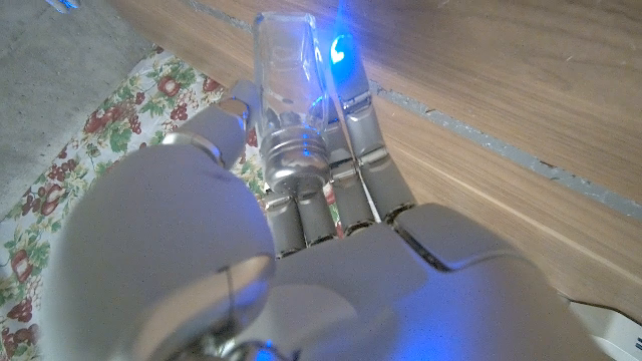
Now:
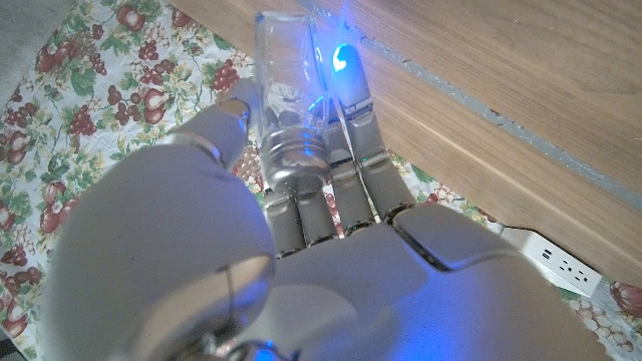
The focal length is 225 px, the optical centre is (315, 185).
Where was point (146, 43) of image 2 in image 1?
[178, 106]
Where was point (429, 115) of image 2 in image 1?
[460, 168]
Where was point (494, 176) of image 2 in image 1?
[550, 239]
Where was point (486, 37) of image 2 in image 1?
[528, 80]
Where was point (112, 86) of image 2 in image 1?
[144, 143]
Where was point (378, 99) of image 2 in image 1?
[399, 151]
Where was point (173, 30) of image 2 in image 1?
[202, 94]
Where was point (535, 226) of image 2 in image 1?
[614, 303]
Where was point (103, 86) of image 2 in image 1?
[136, 143]
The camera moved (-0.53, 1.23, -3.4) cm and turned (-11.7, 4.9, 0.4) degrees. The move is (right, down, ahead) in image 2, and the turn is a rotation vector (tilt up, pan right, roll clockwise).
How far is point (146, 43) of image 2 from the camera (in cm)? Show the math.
Match in image 1: (178, 106)
Lens distortion: small, but non-square pixels can throw off triangulation
Depth ≈ 61.3 cm
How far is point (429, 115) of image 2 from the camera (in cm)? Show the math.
Match in image 1: (460, 168)
Lens distortion: small
Without the rotation = (460, 168) rotated by (11.7, -4.9, -0.4) degrees = (438, 122)
Disparity in x = 438 − 429 = 9 px, too small to triangulate
Depth ≈ 32.6 cm
